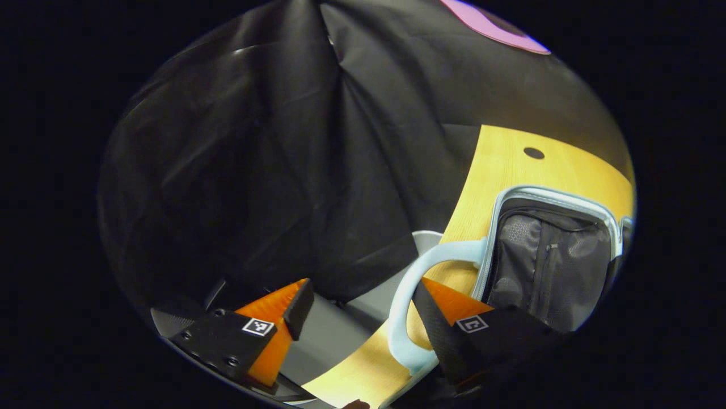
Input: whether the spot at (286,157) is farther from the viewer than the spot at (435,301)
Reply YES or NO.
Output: YES
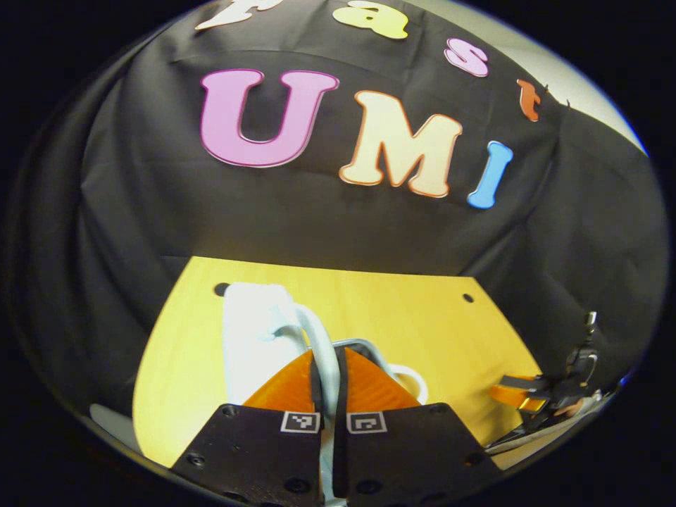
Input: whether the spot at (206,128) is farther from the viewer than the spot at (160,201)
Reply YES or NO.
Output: NO
